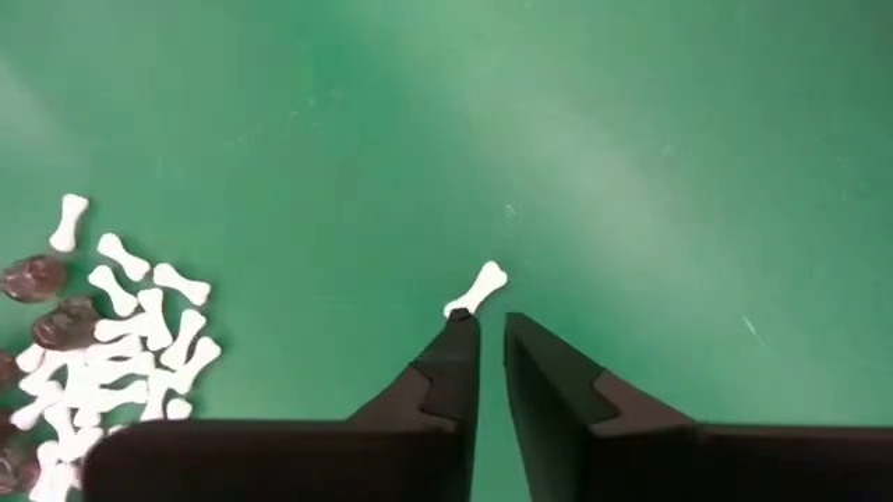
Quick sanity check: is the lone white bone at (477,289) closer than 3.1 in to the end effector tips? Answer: yes
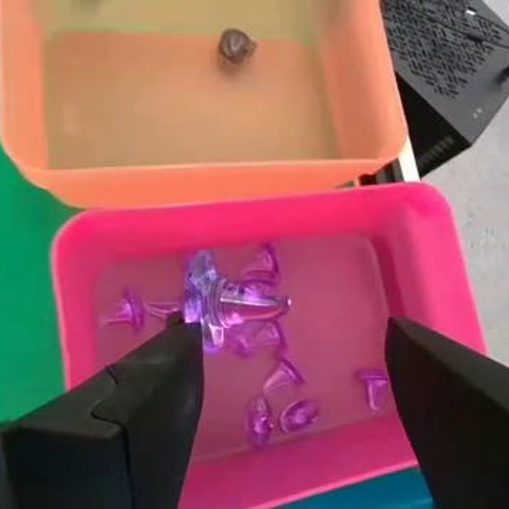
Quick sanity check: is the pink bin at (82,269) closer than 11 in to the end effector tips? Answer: yes
